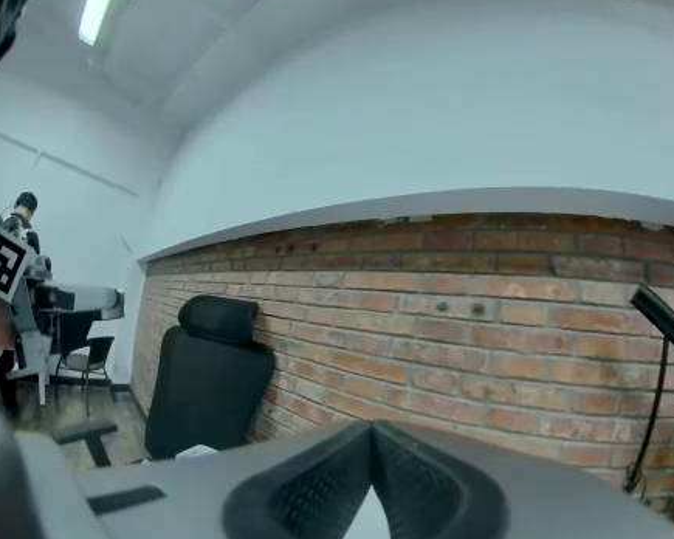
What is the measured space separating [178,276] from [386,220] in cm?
162.5

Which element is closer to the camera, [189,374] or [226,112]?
[189,374]

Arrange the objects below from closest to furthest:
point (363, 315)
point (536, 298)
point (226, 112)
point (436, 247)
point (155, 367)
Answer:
point (536, 298), point (436, 247), point (363, 315), point (155, 367), point (226, 112)

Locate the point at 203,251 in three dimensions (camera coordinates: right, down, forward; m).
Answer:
(-0.850, -0.128, 1.431)

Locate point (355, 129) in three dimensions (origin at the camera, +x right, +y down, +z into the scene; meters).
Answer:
(0.050, -0.450, 0.706)

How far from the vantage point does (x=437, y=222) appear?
60.1 cm

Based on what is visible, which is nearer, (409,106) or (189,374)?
(409,106)

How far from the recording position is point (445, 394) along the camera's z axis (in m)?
0.448

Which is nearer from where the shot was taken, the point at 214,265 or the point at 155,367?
the point at 214,265

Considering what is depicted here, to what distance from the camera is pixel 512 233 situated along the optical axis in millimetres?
479

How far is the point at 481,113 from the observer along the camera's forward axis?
47.6 cm

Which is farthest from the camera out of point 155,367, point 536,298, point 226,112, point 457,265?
point 226,112

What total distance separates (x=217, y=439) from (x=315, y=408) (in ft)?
1.256

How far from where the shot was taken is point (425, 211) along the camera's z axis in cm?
56.7

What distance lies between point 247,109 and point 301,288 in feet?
4.782

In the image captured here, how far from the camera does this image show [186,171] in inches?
74.72

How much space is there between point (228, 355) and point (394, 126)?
0.922 meters

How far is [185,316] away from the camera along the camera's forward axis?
2.869 feet

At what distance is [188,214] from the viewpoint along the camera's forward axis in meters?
1.424

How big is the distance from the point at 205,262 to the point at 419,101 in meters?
1.359

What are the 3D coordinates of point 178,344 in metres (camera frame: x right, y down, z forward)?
(-0.666, 0.291, 0.865)

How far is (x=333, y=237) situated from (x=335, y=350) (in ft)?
1.224

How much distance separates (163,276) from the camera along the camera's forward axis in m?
1.891
